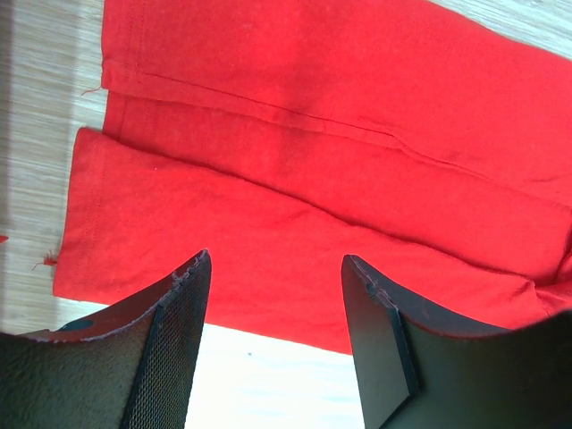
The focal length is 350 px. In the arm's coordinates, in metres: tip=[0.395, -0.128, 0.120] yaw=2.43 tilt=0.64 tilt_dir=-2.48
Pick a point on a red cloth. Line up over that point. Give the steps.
Red cloth: pixel (289, 136)
Spot straight below the gripper: (258, 206)
Error right in the picture ≈ 0.021 m
Error up in the picture ≈ 0.048 m
Picture right, in the arm's axes = (cos(yaw), sin(yaw)) = (cos(2.43), sin(2.43)) = (-0.757, 0.653)
Picture up, in the arm's axes = (-sin(yaw), cos(yaw)) = (-0.653, -0.757)
Move = error right * picture right + error up * picture up = 0.021 * (-0.757, 0.653) + 0.048 * (-0.653, -0.757) = (-0.047, -0.023) m
New position = tip + move = (0.395, -0.128) + (-0.047, -0.023) = (0.348, -0.151) m
Length of the move = sqrt((-0.047)^2 + (-0.023)^2) = 0.052 m
Lined up before moving (within 0.02 m)? 0.052 >= 0.02, so no
